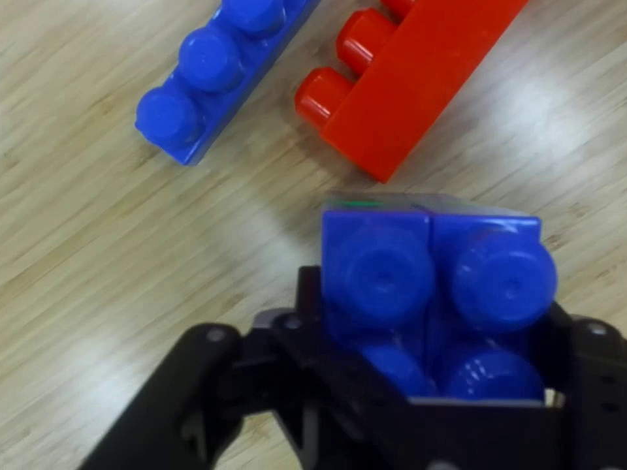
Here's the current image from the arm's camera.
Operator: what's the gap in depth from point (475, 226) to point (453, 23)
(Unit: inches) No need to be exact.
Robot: Approximately 3 inches.
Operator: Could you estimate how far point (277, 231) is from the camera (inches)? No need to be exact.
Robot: That's 10 inches.
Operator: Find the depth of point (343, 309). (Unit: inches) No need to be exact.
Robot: 5 inches or so.
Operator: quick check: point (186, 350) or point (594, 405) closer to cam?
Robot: I'd say point (594, 405).
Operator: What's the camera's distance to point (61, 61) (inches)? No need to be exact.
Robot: About 10 inches.
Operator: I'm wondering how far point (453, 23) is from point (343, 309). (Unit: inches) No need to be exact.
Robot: That's roughly 6 inches.
